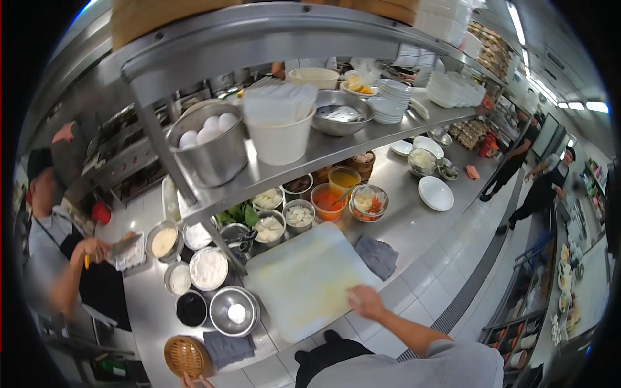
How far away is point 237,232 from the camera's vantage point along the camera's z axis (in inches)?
27.79

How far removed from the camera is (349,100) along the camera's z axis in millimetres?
438

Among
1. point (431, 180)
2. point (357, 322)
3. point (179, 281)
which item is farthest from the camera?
point (357, 322)

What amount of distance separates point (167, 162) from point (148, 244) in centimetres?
58.0

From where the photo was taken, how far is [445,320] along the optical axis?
4.115ft

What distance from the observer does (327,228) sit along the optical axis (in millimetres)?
784

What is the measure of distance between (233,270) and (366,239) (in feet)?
1.746

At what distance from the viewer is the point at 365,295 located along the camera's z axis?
0.530 meters

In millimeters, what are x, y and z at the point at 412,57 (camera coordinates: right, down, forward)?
(199, -313, 292)

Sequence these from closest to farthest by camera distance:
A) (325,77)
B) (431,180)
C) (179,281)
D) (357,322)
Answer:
(325,77)
(179,281)
(431,180)
(357,322)

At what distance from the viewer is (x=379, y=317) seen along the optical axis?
0.500 m

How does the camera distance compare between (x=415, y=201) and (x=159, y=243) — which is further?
(x=415, y=201)

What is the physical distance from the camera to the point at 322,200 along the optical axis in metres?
0.845

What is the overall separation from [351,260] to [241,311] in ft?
1.426

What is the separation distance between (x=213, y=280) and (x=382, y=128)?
2.419ft

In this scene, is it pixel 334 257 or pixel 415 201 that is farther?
pixel 415 201

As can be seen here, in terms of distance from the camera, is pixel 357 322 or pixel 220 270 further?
pixel 357 322

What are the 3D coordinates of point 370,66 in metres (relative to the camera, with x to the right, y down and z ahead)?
(0.163, -0.425, 0.473)

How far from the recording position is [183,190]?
28.9 cm

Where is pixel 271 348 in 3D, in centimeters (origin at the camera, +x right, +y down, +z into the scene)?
(-15.3, 47.7, 53.6)

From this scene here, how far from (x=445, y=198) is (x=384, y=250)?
454mm

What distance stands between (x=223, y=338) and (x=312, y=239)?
497 millimetres

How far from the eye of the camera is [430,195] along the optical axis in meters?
0.886
